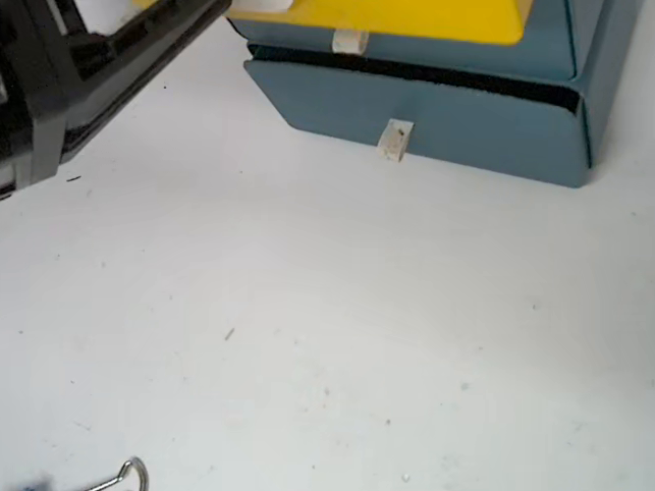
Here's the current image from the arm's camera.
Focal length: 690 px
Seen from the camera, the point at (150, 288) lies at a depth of 435 millimeters.
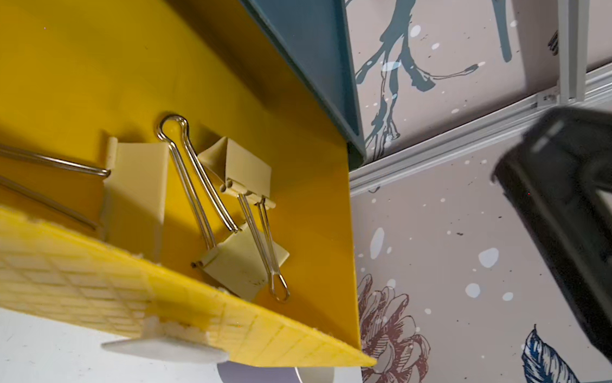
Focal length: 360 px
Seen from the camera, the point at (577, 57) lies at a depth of 627 millimeters.
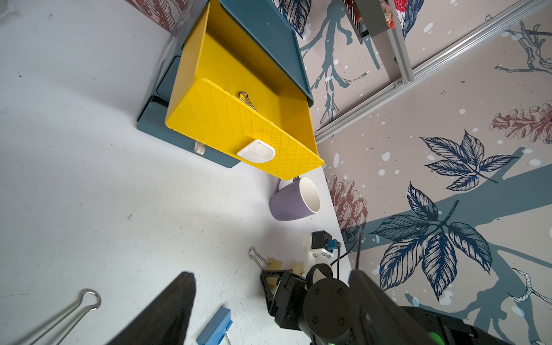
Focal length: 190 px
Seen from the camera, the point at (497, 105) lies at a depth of 574 millimeters.
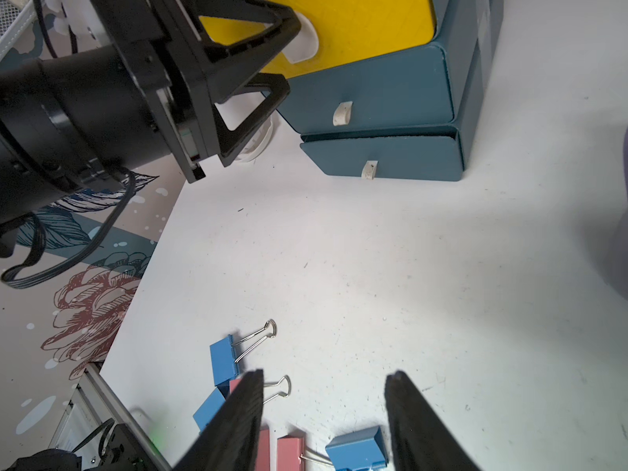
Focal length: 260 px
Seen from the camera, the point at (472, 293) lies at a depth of 240 millimeters.
